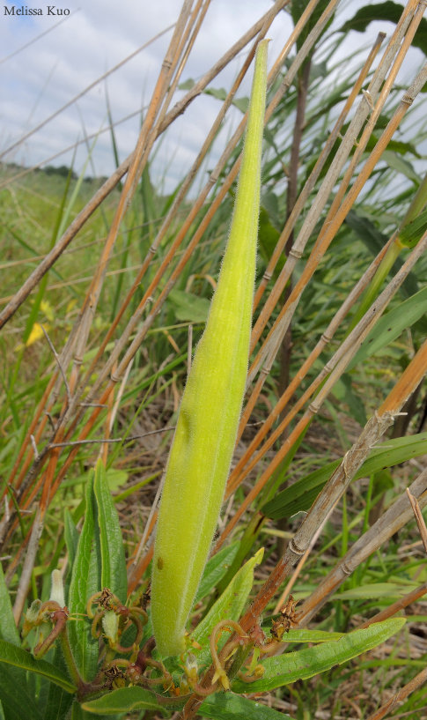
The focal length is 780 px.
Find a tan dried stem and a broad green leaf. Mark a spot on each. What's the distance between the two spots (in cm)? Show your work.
Tan dried stem: at (312, 181), depth: about 20.2 cm
Broad green leaf: at (84, 590), depth: about 17.3 cm
Offset across the image: about 11.2 cm
Depth offset = 20.2 - 17.3 = 2.9 cm
Straight-line distance = sqrt(offset across the image^2 + depth offset^2) = sqrt(11.2^2 + 2.9^2) = 11.6 cm
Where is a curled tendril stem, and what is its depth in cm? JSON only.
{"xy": [230, 647], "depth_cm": 14.6}
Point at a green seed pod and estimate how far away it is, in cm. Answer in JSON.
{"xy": [209, 406], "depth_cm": 13.7}
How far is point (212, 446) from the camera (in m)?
0.14
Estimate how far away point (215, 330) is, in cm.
13.7
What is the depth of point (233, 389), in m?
0.14
